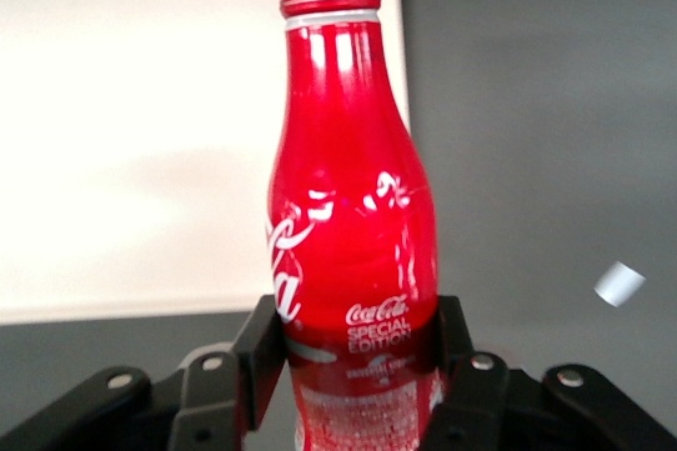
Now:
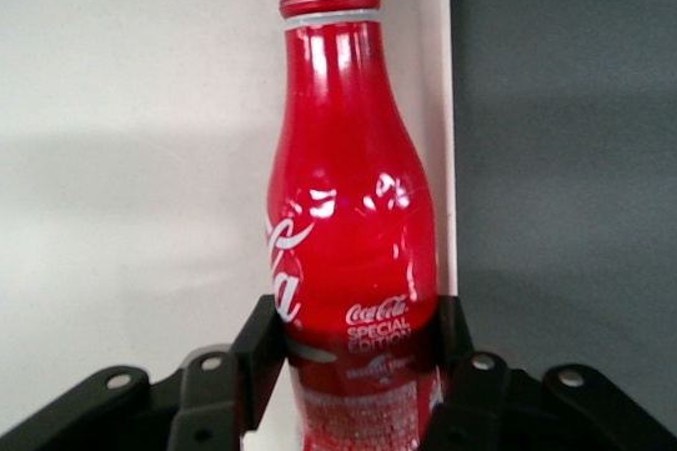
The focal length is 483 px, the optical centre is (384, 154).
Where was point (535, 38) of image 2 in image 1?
[443, 7]
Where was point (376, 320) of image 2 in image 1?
moved
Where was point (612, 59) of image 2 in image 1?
[487, 17]
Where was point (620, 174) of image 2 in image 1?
[495, 82]
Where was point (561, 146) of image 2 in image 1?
[461, 67]
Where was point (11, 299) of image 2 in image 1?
[158, 166]
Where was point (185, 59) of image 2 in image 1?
[252, 26]
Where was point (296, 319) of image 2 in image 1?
moved
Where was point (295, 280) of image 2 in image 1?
moved
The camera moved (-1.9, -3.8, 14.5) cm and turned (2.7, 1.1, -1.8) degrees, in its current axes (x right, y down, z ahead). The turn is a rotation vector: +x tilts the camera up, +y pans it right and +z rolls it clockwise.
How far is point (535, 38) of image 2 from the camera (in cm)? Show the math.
In image 1: (443, 7)
Lens distortion: small
Without the rotation = (443, 7) rotated by (-2.7, -1.1, 1.8) degrees = (437, 34)
Parallax in x = 437 - 535 = -98 px
Pixels from centre = 437 - 384 = 53 px
Depth = (focal length · move right - pixels from centre · move ahead) / parallax = (483 · (-1.9) - 53 · 14.5) / (-98) = (-917.7 - 768.5) / (-98) = -1686.2 / (-98) = 17.2 cm
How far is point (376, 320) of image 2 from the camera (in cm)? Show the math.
In image 1: it moved, so can't triangulate
Estimated depth ≈ 12.6 cm
